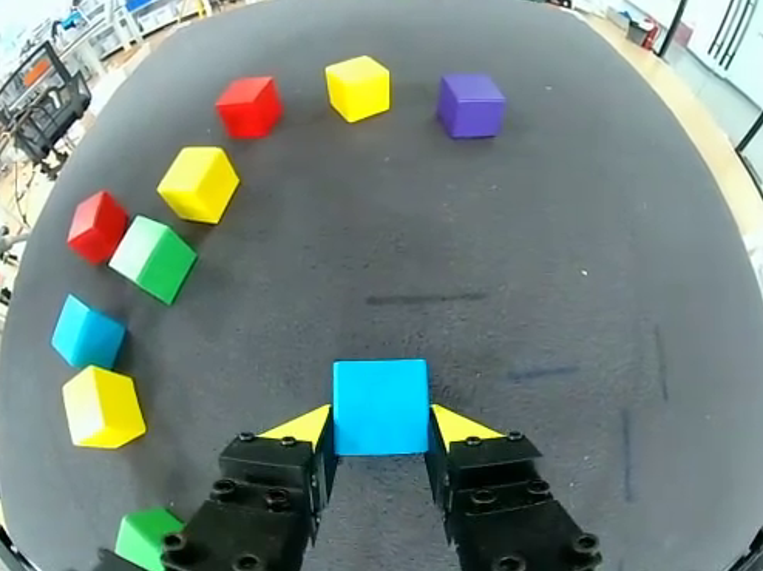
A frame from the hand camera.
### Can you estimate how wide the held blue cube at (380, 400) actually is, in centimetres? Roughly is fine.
Something like 3 centimetres.

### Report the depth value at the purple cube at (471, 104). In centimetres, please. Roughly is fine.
Around 15 centimetres.

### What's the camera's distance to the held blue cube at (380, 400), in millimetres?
100 millimetres or so.

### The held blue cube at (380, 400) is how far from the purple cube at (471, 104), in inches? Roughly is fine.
I get 6 inches.

